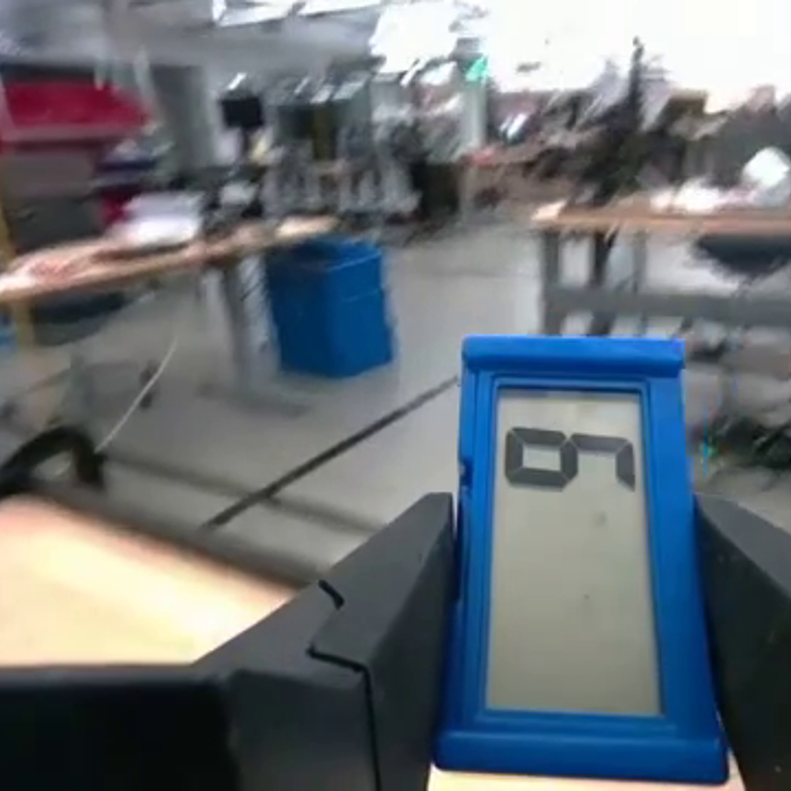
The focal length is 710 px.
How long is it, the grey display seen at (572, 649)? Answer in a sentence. I'd put the grey display seen at (572, 649) at 0.04 meters.
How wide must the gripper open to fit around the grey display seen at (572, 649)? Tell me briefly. Best guess: 0.02 meters.
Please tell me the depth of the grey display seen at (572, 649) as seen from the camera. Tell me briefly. Estimated at 0.09 meters.
